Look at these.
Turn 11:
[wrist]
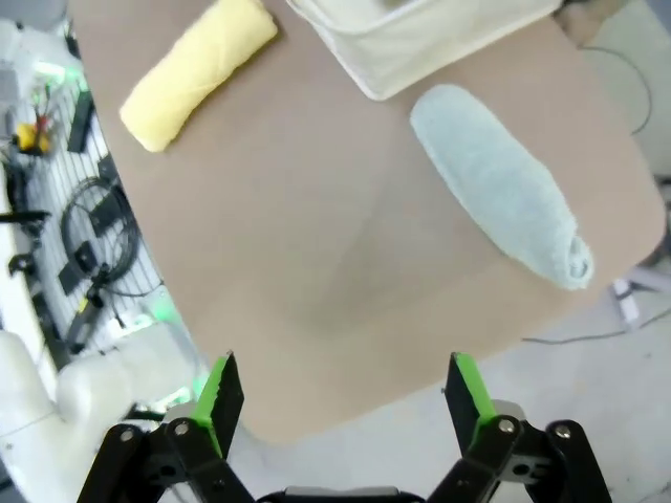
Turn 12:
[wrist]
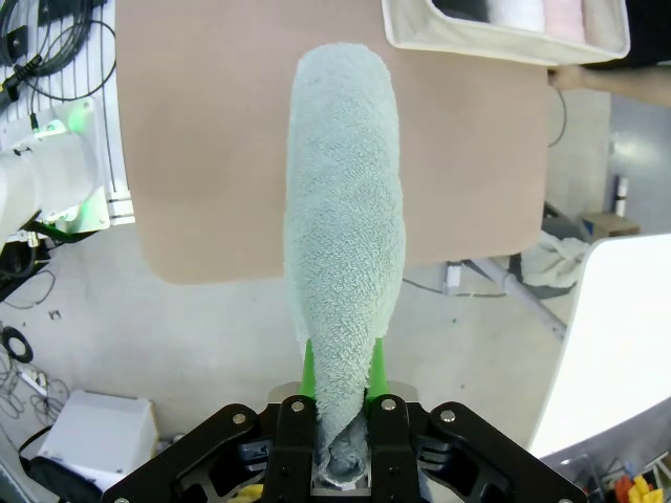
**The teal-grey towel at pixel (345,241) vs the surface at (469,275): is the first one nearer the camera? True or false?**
True

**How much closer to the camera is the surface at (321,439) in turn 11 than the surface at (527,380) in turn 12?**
0.442 m

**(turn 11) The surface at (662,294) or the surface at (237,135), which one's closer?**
The surface at (237,135)

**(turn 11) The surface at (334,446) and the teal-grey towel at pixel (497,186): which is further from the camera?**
The surface at (334,446)

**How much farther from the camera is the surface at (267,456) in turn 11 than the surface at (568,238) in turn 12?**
0.434 m

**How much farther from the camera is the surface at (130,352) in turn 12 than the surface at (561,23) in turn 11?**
1.223 m

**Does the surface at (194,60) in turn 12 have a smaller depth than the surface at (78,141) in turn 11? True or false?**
True

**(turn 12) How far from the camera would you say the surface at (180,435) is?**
Around 1.766 m

